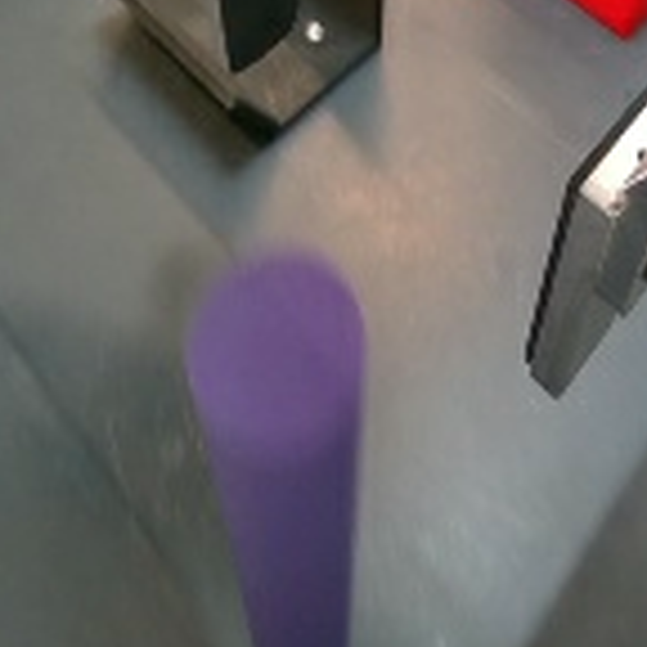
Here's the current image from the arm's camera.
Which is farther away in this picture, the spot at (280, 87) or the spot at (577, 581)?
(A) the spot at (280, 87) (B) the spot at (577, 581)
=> (A)
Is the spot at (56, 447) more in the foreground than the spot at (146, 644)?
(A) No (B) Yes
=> (A)
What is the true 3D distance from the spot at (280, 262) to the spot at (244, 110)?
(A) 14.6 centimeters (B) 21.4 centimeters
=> (B)
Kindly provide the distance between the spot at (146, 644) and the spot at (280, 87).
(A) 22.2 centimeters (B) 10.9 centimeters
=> (A)
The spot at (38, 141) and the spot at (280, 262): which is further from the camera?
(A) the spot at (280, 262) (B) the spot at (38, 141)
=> (B)
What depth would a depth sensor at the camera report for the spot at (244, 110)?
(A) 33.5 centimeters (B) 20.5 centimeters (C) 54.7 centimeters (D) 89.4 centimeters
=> (A)
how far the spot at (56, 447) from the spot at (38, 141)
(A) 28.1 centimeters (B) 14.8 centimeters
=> (B)
